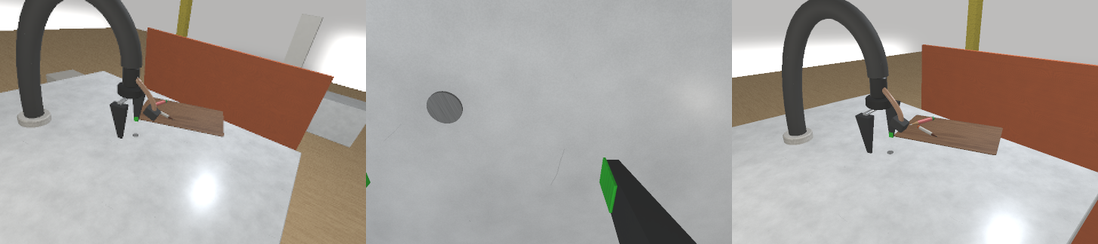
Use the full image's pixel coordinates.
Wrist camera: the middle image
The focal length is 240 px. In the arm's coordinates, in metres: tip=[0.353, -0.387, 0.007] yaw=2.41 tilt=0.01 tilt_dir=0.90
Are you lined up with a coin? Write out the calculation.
Coin: at (444, 107)
Going straight down, the gripper lands at: (494, 125)
Gap right in the picture ≈ -0.026 m
Gap up in the picture ≈ 0.013 m
Picture right, in the arm's axes = (cos(yaw), sin(yaw)) = (cos(2.41), sin(2.41)) = (-0.744, 0.668)
Picture up, in the arm's axes = (-sin(yaw), cos(yaw)) = (-0.668, -0.744)
Move = gap right × picture right + gap up × picture up = -0.026 × (-0.744, 0.668) + 0.013 × (-0.668, -0.744) = (0.011, -0.027) m
Target = tip + move = (0.353, -0.387) + (0.011, -0.027) = (0.364, -0.414) m
Length of the move = √(0.011² + (-0.027)²) = 0.029 m
Lined up (within 0.02 m)? 0.029 ≥ 0.02, so no
